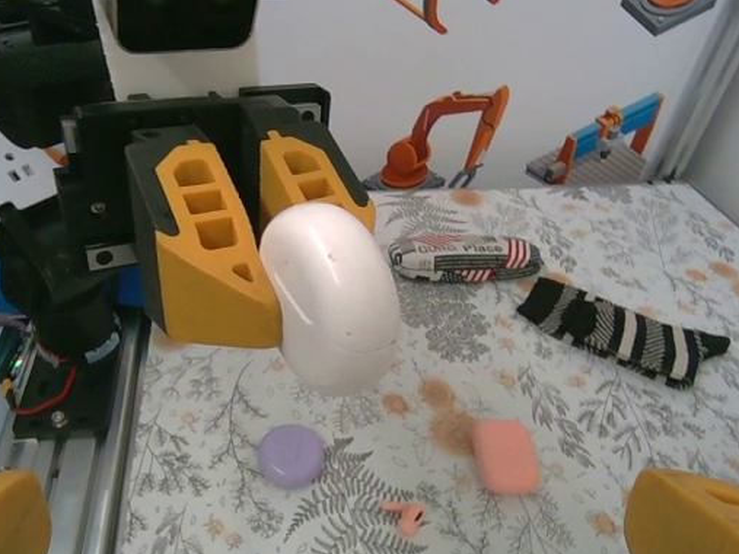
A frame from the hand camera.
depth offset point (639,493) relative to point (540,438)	-14.9 in
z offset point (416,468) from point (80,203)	9.9 in
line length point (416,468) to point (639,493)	14.3 in
